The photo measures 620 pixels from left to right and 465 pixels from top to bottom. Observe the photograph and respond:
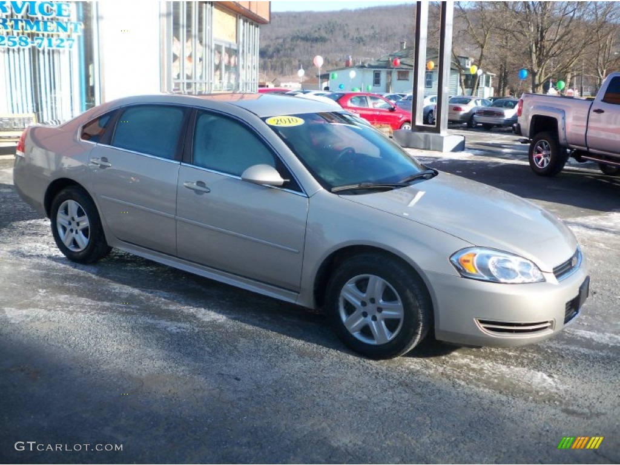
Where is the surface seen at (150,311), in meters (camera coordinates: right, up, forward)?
(-1.14, -0.57, 4.95)

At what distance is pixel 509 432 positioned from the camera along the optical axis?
3439 millimetres

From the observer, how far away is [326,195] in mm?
4492

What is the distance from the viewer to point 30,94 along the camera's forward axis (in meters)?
14.6

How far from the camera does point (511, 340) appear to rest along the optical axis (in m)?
4.01

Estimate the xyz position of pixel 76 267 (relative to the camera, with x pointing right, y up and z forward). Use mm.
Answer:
(-2003, -304, 5930)

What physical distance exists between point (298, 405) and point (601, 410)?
1.62m

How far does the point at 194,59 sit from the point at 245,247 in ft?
50.6

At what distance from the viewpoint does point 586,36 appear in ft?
148

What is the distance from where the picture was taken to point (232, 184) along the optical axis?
4.81 meters

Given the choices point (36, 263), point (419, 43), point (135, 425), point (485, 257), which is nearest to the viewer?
point (135, 425)

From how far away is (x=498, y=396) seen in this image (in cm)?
384

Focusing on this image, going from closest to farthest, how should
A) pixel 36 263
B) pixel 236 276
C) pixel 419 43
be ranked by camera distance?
pixel 236 276 < pixel 36 263 < pixel 419 43

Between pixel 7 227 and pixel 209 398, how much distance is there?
4.62 m

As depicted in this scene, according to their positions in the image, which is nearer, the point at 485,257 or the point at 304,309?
the point at 485,257

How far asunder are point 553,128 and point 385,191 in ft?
29.5

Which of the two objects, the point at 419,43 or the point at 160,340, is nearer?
the point at 160,340

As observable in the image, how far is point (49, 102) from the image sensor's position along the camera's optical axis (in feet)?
49.0

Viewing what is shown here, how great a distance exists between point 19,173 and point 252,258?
288 centimetres

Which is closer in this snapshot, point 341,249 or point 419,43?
point 341,249

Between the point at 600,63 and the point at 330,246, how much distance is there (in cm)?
5543

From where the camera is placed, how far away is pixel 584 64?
5522 cm

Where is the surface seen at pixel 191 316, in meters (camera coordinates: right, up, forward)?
(-0.84, -0.59, 4.88)
